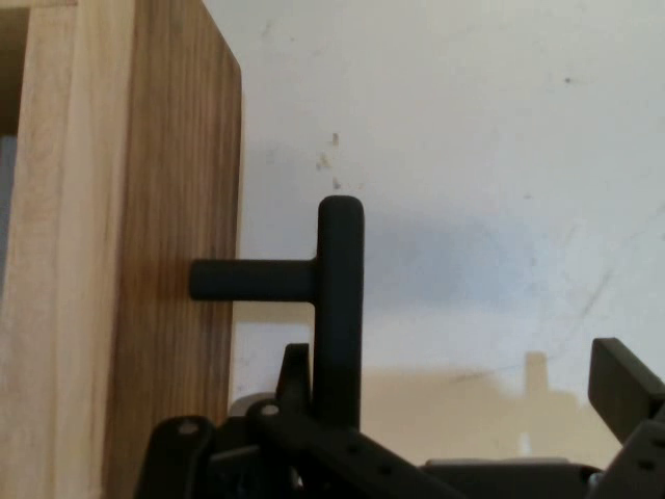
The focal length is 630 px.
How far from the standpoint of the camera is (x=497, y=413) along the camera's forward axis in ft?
0.812

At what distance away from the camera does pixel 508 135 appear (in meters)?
0.262

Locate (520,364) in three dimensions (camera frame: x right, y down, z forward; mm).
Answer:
(74, 46, 249)

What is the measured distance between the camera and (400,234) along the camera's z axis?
0.262 metres

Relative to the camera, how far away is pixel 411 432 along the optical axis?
9.87 inches

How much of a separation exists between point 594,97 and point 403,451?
164 millimetres

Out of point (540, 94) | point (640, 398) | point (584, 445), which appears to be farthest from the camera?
point (540, 94)

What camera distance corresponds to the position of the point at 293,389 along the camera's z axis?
151 millimetres

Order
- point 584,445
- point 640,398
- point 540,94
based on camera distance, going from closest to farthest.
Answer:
point 640,398, point 584,445, point 540,94

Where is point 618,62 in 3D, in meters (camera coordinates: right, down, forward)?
(0.117, -0.076, 0.261)

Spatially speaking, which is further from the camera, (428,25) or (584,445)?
(428,25)

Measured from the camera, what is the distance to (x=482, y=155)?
26.3 centimetres

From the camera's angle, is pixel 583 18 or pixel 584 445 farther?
pixel 583 18

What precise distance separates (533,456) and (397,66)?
0.169m

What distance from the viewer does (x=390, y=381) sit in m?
0.255

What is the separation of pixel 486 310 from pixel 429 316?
2.3cm

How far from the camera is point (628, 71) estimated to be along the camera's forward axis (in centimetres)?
26.0

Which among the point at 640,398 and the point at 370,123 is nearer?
the point at 640,398

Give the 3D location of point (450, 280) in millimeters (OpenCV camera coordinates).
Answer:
(48, 13, 257)

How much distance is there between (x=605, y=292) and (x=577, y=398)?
0.140 ft

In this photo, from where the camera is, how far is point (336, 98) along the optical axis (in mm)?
274

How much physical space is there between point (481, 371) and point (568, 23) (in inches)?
5.89
